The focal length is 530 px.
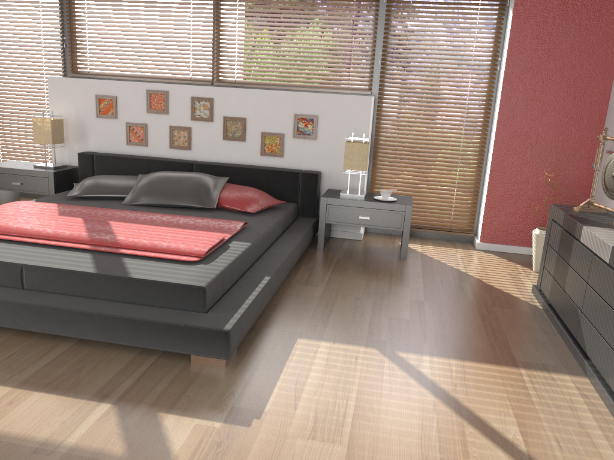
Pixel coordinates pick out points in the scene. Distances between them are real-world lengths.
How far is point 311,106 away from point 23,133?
2.96 m

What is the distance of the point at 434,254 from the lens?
14.0ft

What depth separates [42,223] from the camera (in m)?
3.10

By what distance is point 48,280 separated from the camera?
2.53 metres

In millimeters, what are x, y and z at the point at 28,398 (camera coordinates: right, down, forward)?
(-1052, 637, 2008)

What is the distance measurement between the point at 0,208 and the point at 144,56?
205 centimetres

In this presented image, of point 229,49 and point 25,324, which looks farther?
point 229,49

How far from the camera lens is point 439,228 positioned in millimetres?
4709

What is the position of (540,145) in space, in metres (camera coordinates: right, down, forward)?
(1.86, -0.68, 4.23)

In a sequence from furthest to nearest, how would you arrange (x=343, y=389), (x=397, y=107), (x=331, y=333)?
(x=397, y=107), (x=331, y=333), (x=343, y=389)

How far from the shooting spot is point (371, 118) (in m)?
4.46

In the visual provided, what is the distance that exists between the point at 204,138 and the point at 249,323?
2.51m

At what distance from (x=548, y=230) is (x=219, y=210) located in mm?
2258

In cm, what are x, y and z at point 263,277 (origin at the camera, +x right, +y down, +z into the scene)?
(-24, 26, 294)

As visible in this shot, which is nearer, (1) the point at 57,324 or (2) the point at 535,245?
(1) the point at 57,324

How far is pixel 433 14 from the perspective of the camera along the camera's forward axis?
4.37m

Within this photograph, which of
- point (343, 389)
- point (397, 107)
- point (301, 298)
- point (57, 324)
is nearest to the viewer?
point (343, 389)

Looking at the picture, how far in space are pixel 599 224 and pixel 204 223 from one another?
7.45 ft

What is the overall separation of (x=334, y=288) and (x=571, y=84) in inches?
98.1

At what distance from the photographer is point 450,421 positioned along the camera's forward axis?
203 cm

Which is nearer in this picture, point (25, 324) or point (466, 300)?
point (25, 324)

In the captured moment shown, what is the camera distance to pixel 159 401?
205 centimetres

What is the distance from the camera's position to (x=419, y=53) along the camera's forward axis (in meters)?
4.40
